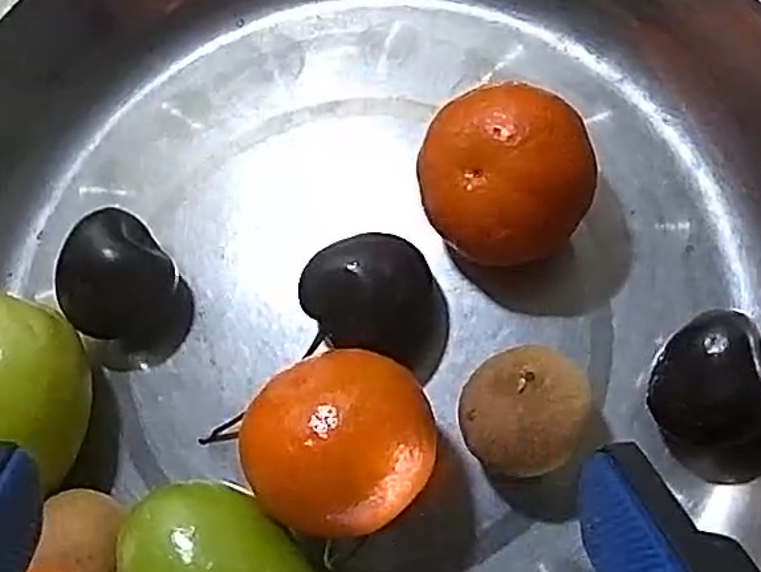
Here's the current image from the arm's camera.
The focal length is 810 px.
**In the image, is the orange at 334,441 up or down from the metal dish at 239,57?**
down

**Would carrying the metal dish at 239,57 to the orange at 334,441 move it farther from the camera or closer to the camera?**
closer

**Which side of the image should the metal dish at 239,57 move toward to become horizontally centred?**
right

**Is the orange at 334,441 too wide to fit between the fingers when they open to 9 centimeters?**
no

